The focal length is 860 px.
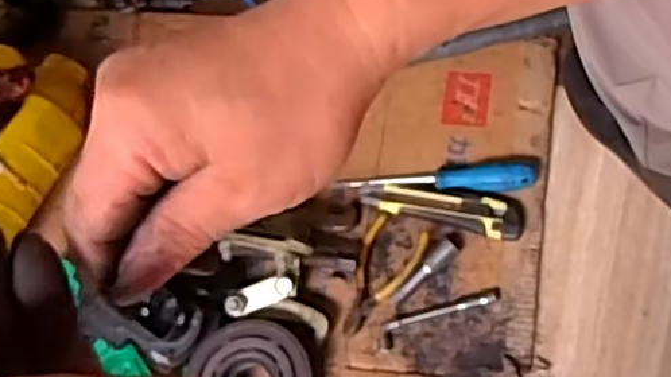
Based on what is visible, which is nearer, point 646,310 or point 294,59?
point 294,59

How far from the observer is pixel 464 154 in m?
0.864

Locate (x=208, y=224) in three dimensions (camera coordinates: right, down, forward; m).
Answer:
(-0.041, 0.012, 0.307)

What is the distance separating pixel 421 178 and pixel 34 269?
1.927 ft

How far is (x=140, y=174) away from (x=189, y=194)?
0.055 feet

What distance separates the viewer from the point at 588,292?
0.785 meters

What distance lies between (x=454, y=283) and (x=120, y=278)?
0.532m

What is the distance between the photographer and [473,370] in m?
0.779

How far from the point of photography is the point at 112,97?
291mm

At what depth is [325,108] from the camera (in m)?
0.294

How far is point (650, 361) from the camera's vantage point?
0.747 m

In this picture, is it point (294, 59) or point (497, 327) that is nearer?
point (294, 59)

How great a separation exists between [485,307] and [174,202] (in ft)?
1.753

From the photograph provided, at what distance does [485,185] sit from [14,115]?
1.450 ft

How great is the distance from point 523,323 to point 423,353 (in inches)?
3.77

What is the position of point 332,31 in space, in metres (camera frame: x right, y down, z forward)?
(0.000, -0.053, 0.295)

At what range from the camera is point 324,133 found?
0.973 feet

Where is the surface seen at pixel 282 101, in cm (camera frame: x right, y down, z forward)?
(-1.6, -2.8, 29.0)

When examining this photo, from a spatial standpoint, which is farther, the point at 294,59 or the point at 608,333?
the point at 608,333

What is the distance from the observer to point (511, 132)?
859mm

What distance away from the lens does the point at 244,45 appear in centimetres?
29.2
